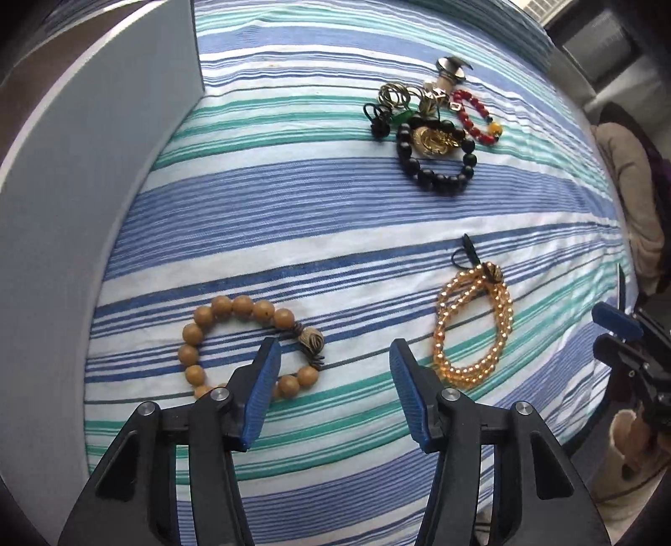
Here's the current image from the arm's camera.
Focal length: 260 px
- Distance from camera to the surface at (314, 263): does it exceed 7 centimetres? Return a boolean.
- True
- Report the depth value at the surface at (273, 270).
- That's 13.7 centimetres.
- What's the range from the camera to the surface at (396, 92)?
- 16.0 centimetres, roughly.
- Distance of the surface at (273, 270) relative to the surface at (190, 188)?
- Around 7.3 centimetres.
